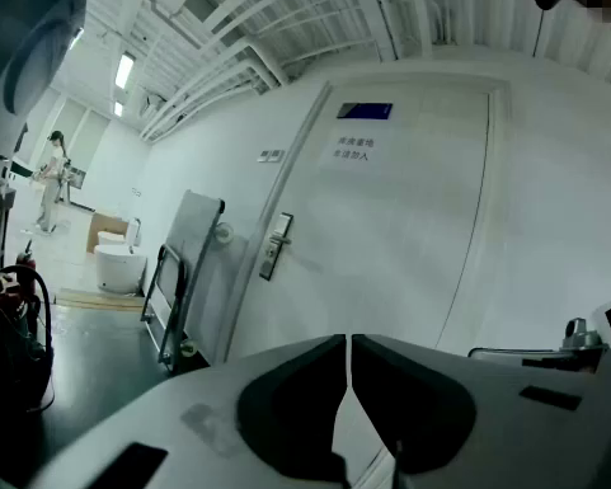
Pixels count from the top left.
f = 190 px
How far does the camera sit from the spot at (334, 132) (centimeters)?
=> Roughly 89.2cm
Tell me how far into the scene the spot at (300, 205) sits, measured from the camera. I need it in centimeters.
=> Roughly 90.4cm
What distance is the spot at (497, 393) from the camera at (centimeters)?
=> Roughly 3.1cm
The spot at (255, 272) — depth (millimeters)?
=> Roughly 967mm
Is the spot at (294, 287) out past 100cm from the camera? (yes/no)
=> No
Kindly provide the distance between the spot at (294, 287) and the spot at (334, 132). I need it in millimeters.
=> Roughly 786mm
